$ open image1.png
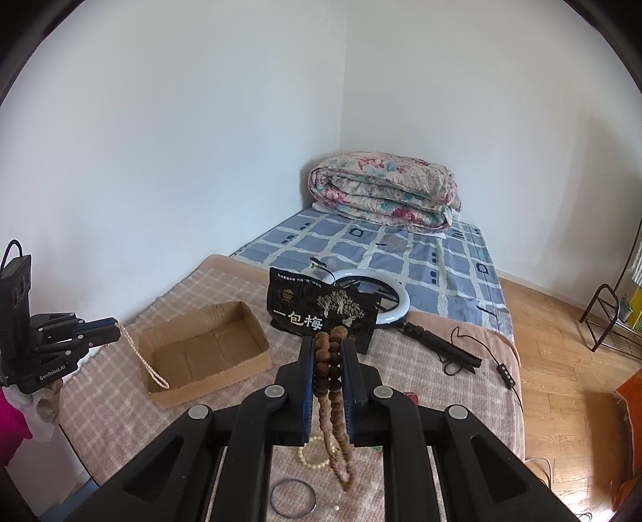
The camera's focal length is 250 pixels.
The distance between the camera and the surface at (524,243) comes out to 127.4 centimetres.
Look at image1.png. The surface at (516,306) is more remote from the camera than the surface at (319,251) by 30.7 centimetres.
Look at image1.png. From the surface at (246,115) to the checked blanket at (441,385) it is 98.4 centimetres.
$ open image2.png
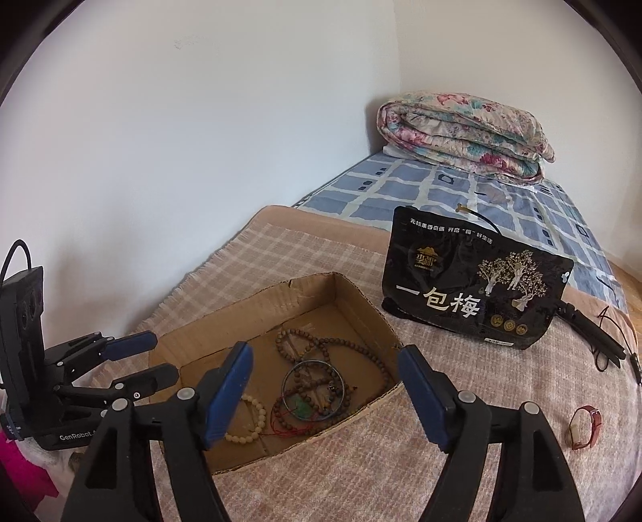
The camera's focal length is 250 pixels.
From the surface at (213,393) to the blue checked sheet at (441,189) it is 78.1 centimetres.
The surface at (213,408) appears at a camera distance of 7.0 centimetres.
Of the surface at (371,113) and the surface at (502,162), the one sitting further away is the surface at (371,113).
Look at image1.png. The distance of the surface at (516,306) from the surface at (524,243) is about 45.0 centimetres.
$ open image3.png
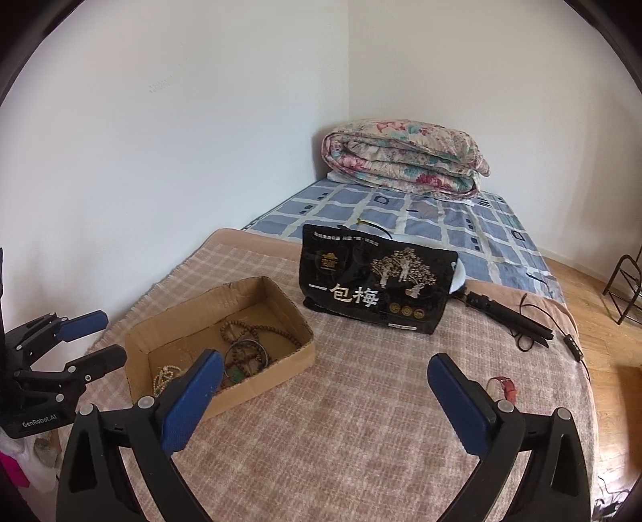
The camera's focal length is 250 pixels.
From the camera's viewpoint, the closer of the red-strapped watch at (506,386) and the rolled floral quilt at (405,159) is the red-strapped watch.
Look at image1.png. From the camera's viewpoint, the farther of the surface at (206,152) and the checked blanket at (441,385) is the surface at (206,152).
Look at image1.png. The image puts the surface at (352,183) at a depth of 113.1 centimetres.
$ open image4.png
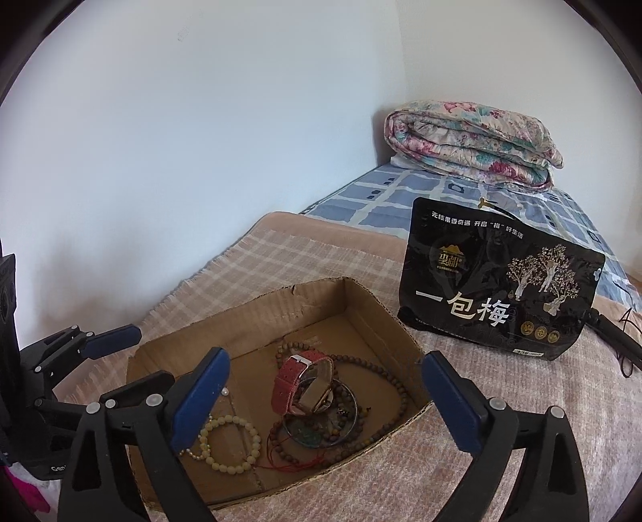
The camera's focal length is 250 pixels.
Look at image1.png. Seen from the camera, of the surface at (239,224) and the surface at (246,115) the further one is the surface at (239,224).
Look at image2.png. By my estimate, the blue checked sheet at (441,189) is 66.3 centimetres from the camera.
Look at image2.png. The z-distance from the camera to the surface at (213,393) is 7.6 centimetres.
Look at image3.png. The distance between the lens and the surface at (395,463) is 22.2 centimetres.
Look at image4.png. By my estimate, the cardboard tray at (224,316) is 23.9 centimetres from the camera.
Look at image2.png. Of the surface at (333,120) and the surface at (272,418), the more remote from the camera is the surface at (333,120).
